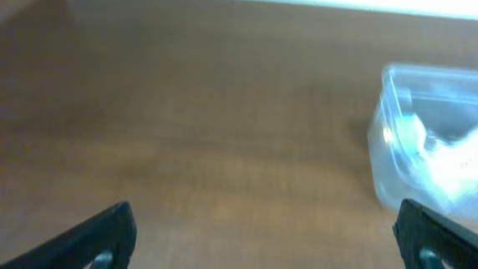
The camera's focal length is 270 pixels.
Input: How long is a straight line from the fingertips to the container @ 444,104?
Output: Around 30.9 cm, I'd say.
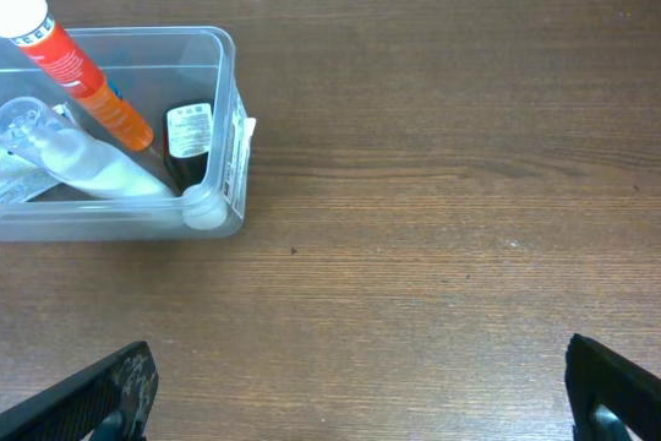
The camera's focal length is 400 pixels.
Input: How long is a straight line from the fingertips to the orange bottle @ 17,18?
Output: Around 26.8 cm, I'd say.
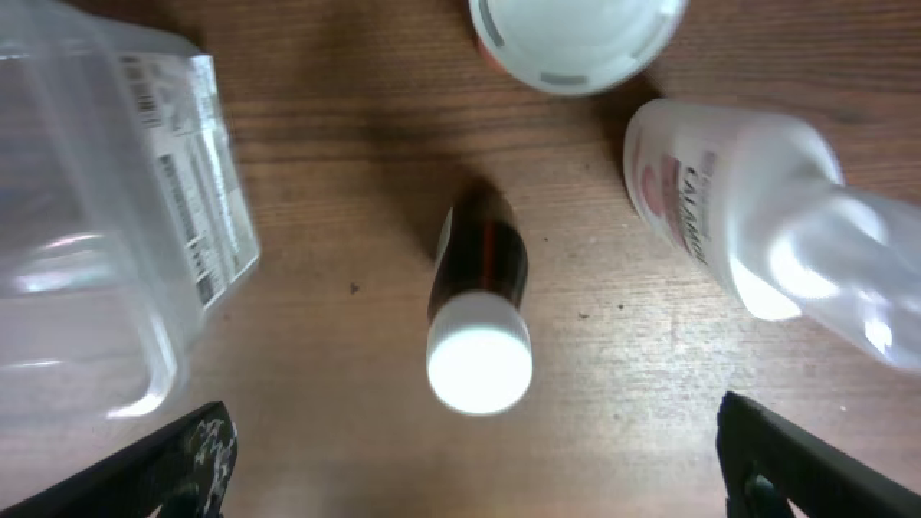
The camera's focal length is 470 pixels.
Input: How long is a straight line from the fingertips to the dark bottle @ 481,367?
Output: Around 3.2 cm, I'd say.
